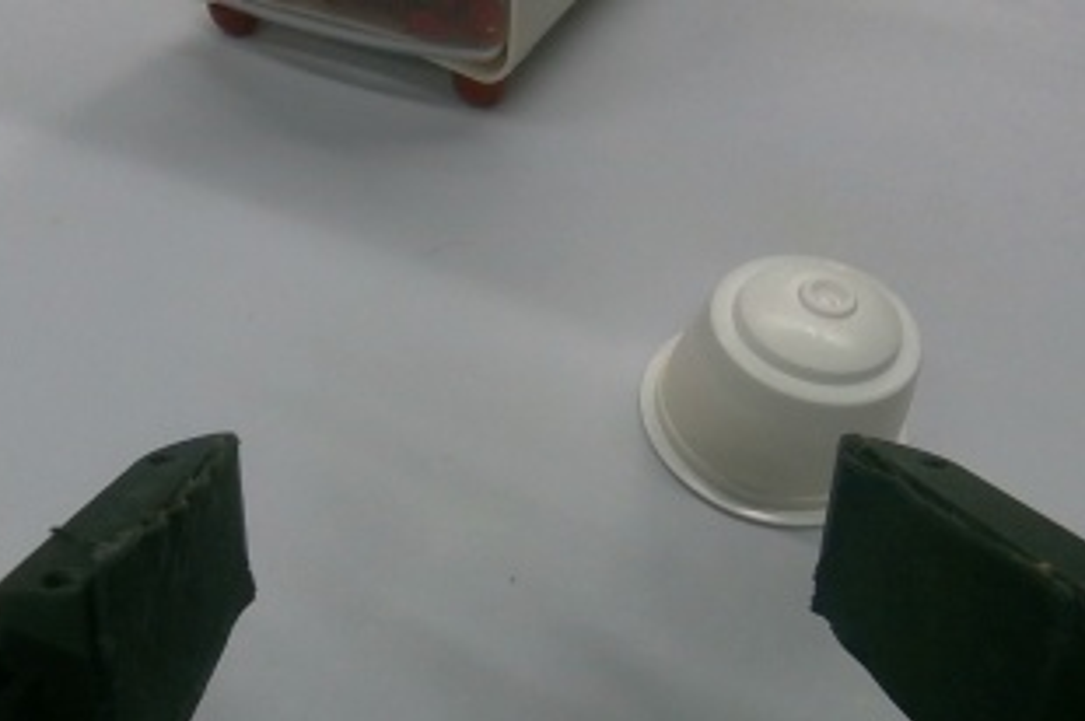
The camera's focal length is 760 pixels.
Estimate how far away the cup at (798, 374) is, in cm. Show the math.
Physical span ≈ 5.0 cm
Edges: (693, 493), (879, 283)
Span in the image = √((879 - 693)² + (493 - 283)²) = 281 px
Depth = focal length · physical span / span in the image = 760 · 5.0 / 281 = 13.5 cm
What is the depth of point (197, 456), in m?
0.085
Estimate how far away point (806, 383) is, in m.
0.128
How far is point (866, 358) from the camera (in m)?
0.128
